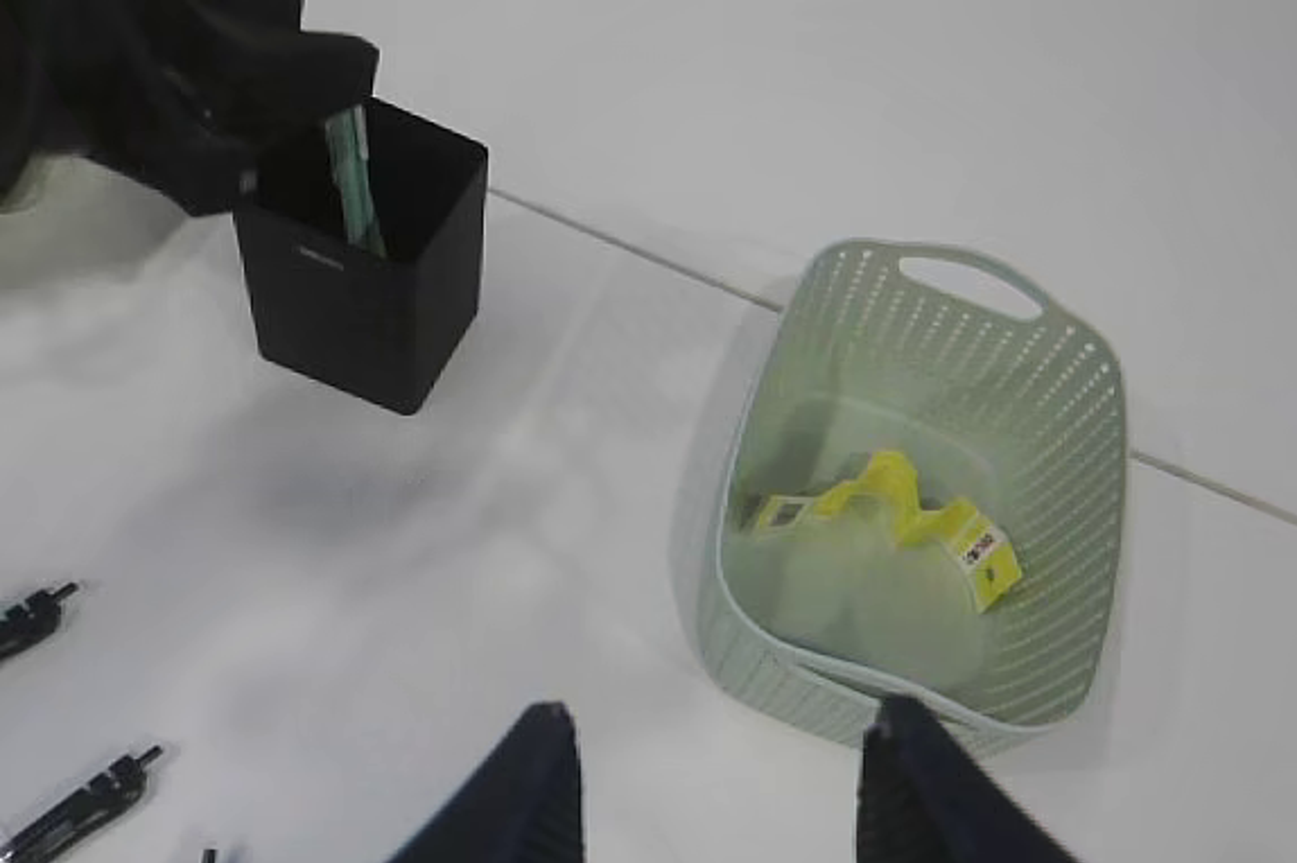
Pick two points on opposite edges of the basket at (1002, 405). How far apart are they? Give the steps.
Real size ≈ 16.8 cm
Edge pixels: (729, 470), (1122, 531)
Size in pixels = √((1122 − 729)² + (531 − 470)²) = 398 px
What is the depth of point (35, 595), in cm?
41.3
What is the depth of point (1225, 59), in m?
0.778
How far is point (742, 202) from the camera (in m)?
0.612
